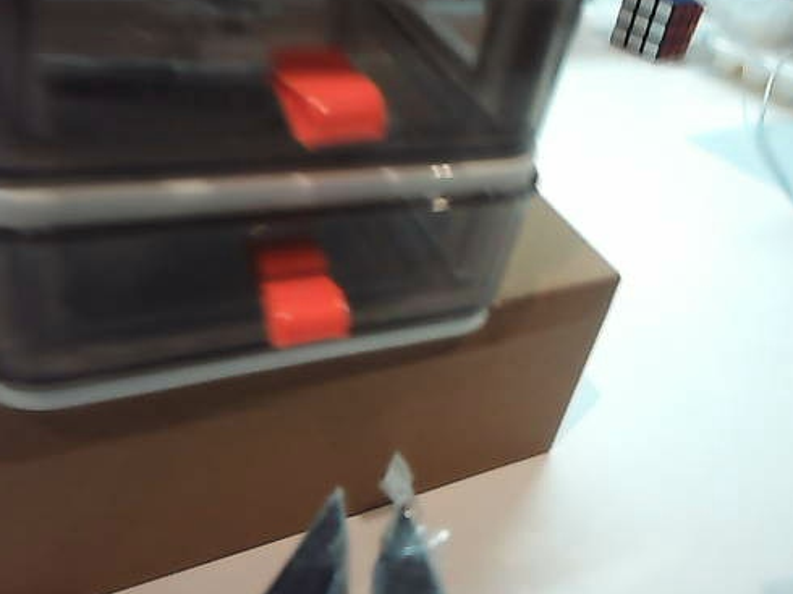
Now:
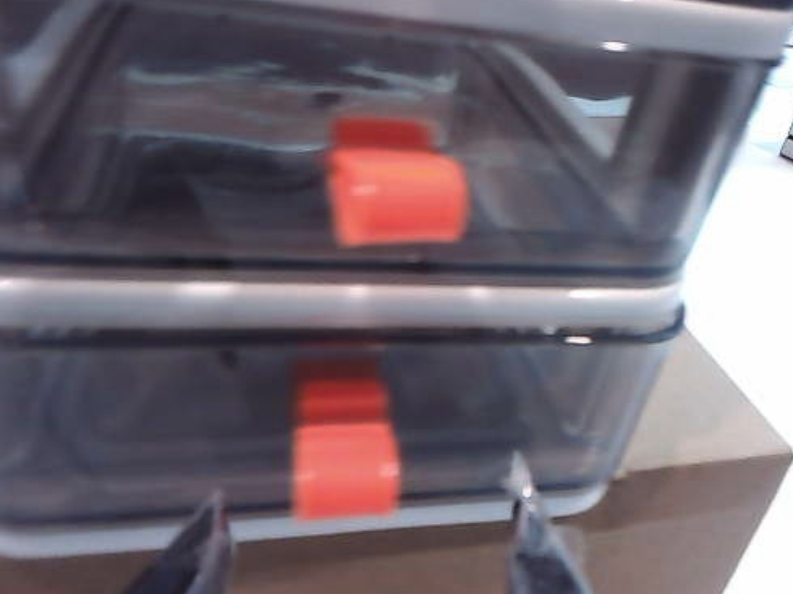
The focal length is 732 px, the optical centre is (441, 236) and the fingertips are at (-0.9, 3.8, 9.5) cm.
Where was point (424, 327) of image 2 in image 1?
[351, 204]
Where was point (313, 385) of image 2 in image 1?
[266, 255]
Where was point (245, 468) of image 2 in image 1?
[221, 323]
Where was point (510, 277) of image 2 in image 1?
[410, 161]
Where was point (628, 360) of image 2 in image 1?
[498, 216]
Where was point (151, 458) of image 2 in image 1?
[147, 322]
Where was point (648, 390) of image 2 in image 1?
[513, 239]
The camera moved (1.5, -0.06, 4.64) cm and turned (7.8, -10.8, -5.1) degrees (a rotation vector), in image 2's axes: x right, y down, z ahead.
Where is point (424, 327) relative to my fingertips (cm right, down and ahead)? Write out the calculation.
Same point in image 1: (351, 204)
Lens distortion: small
Corrected for the turn = (351, 204) rotated by (-7.8, 10.8, 5.1) degrees = (488, 302)
Disparity in x = 488 - 424 = 64 px
Pixels from centre = 488 - 441 = 47 px
Depth = (focal length * move right - pixels from centre * move ahead) / disparity = (732 * 1.5 - 47 * 4.64) / 64 = (1098 - 218.08) / 64 = 879.92 / 64 = 13.7 cm
Right of the camera = (x - centre x) * depth / focal length = (424 - 441) * 13.7 / 732 = -0.3 cm
Down from the camera = (y - centre y) * depth / focal length = (327 - 236) * 13.7 / 732 = 1.7 cm
Offset = (right, down, depth) - fingertips = (-0.3, 1.7, 13.7) - (-0.9, 3.8, 9.5) = (0.6, -2.1, 4.2) cm
Is that point where the fingertips would close? no
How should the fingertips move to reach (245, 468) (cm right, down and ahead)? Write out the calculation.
Same point in image 1: (221, 323)
Lens distortion: small
Corrected for the turn = (221, 323) rotated by (-7.8, 10.8, 5.1) degrees = (351, 407)
Disparity in x = 351 - 245 = 106 px
Pixels from centre = 351 - 441 = -90 px
Depth = (focal length * move right - pixels from centre * move ahead) / disparity = (732 * 1.5 - (-90) * 4.64) / 106 = (1098 - (-417.6)) / 106 = 1515.6 / 106 = 14.3 cm
Right of the camera = (x - centre x) * depth / focal length = (245 - 441) * 14.3 / 732 = -3.8 cm
Down from the camera = (y - centre y) * depth / focal length = (468 - 236) * 14.3 / 732 = 4.5 cm
Offset = (right, down, depth) - fingertips = (-3.8, 4.5, 14.3) - (-0.9, 3.8, 9.5) = (-2.9, 0.7, 4.8) cm
Is that point where the fingertips would close? no
